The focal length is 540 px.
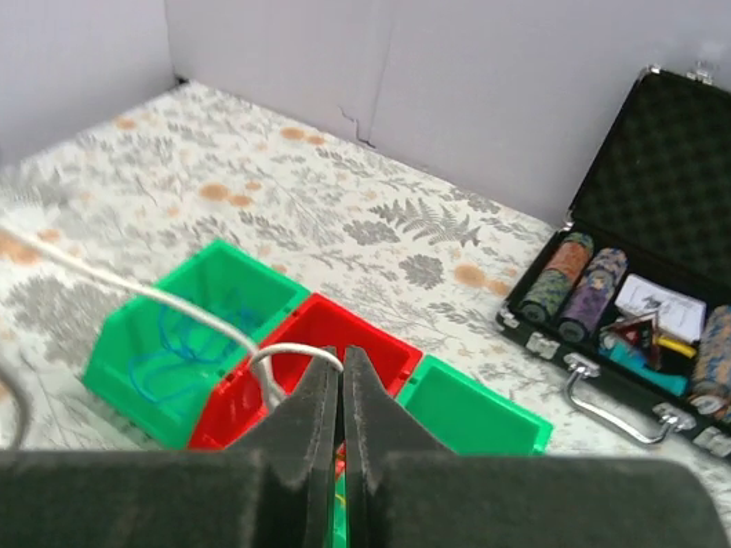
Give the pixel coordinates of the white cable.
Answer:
(83,264)

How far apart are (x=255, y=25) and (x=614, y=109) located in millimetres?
542

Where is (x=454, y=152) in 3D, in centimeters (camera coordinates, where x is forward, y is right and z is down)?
(81.9, 13.2, -18.0)

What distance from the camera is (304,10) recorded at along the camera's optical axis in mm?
803

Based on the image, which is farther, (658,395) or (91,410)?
(658,395)

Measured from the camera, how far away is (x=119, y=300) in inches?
22.43

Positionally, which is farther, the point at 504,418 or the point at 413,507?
the point at 504,418

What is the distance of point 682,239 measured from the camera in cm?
67.6

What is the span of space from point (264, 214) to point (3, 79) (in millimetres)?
397

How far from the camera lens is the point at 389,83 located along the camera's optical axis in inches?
31.82

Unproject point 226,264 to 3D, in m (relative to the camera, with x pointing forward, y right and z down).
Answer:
(0.540, -0.139, -0.009)

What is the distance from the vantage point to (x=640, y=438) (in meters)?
0.53

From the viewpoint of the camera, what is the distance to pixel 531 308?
23.58 inches

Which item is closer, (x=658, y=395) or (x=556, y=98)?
(x=658, y=395)

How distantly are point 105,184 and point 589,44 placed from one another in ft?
2.09

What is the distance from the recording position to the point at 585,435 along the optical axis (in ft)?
1.75

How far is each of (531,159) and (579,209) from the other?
101 millimetres

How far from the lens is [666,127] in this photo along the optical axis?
2.111ft
